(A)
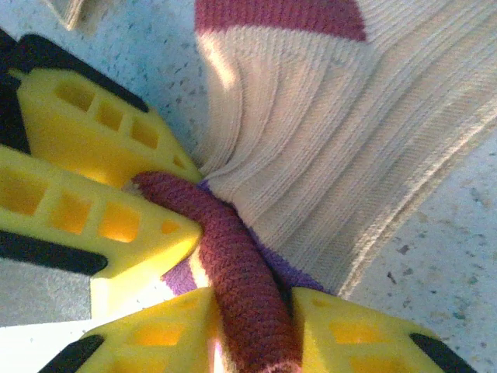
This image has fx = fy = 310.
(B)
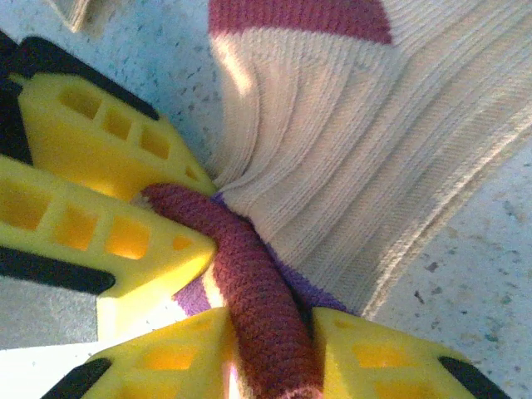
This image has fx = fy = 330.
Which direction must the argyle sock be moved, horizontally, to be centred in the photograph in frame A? left
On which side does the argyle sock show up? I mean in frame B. right
